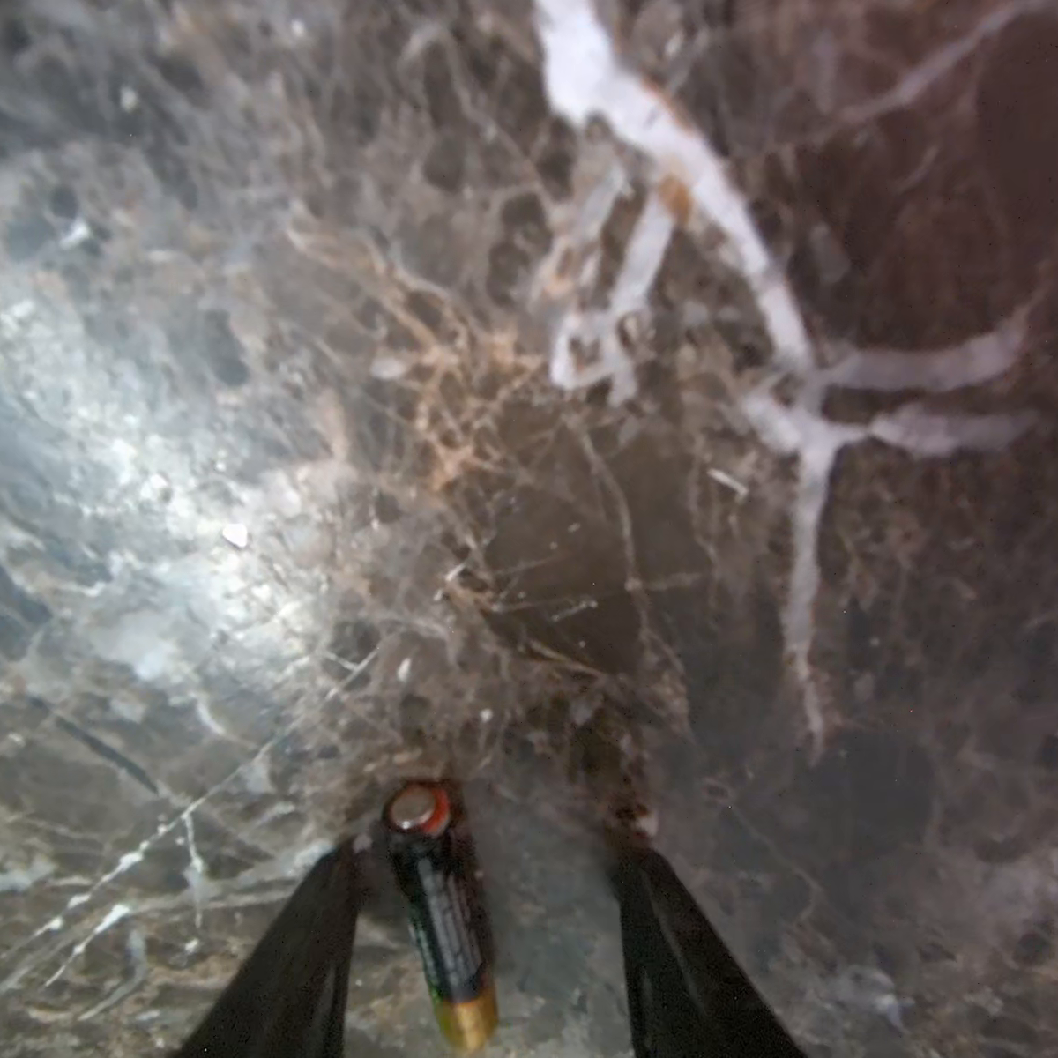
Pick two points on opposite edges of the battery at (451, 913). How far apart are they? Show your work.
True size ≈ 1.2 cm
Edge pixels: (410, 924), (482, 905)
Apparent size = √((482 − 410)² + (924 − 905)²) = 74 px
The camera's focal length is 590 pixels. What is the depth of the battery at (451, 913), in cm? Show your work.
Distance from the camera = focal length × true size ÷ apparent size = 590 × 1.2 ÷ 74 = 9.6 cm
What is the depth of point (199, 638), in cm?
8.2
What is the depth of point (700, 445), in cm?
7.3
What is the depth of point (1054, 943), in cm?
10.2
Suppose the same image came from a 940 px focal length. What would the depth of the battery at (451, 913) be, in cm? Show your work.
Distance from the camera = focal length × true size ÷ apparent size = 940 × 1.2 ÷ 74 = 15.2 cm
